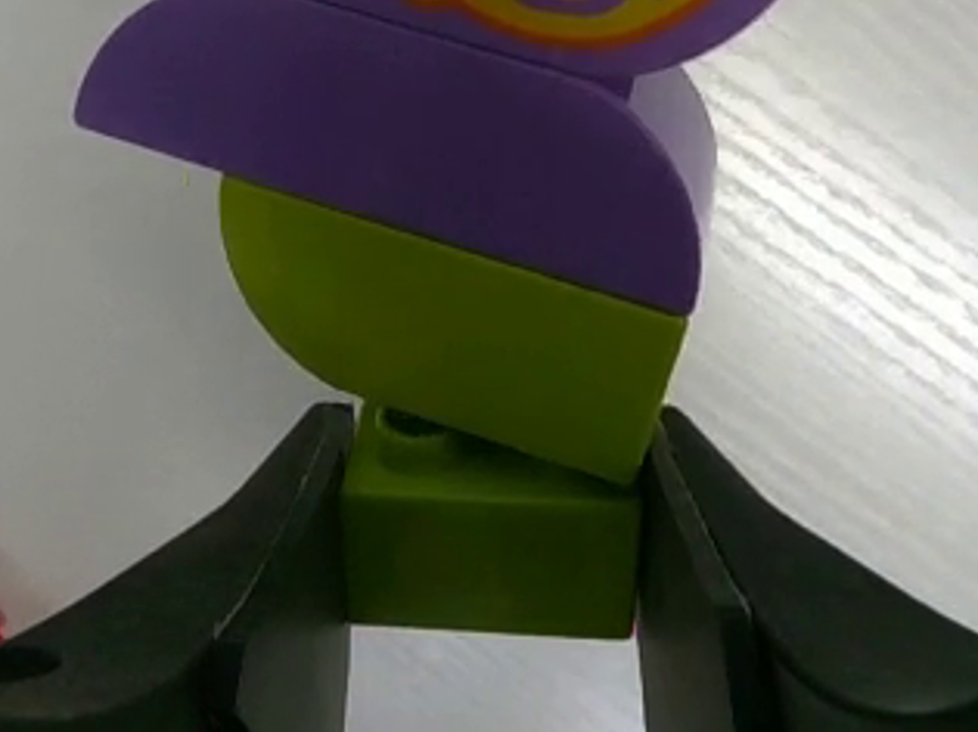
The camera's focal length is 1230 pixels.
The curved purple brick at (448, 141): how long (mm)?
Probably 58 mm.
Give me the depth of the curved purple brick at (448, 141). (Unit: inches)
Maybe 4.4 in.
